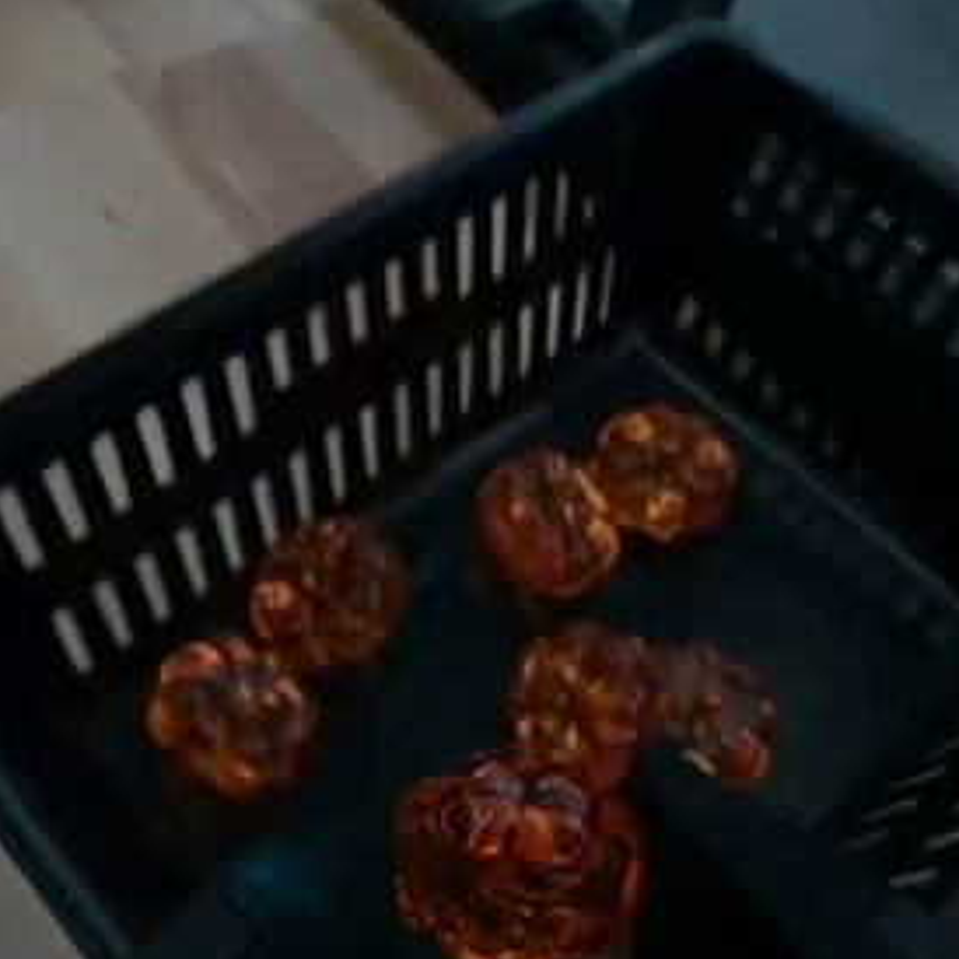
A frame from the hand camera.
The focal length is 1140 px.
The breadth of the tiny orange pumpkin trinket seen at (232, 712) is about 0.02m.
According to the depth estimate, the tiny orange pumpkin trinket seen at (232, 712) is 0.16m from the camera.
